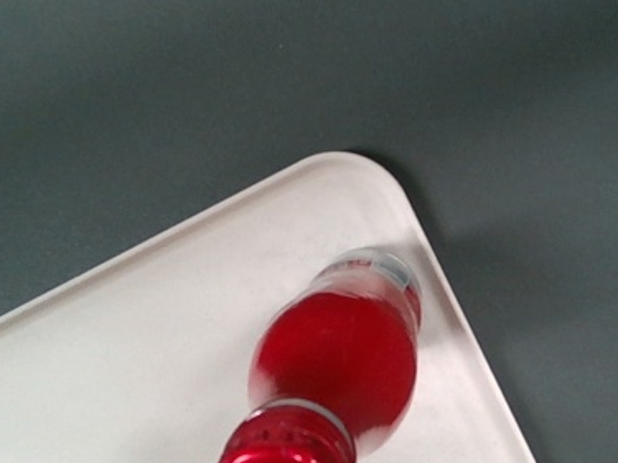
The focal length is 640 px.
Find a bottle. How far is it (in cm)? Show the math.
Location: (335, 361)
Opposite edges: (251, 371), (384, 438)
Size in pixels = sqrt((384 - 251)^2 + (438 - 371)^2) = 149 px
Actual size ≈ 4.1 cm
Depth = focal length * actual size / size in pixels = 640 * 4.1 / 149 = 17.6 cm
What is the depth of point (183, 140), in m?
0.293
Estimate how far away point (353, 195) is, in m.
0.294
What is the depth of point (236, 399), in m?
0.310
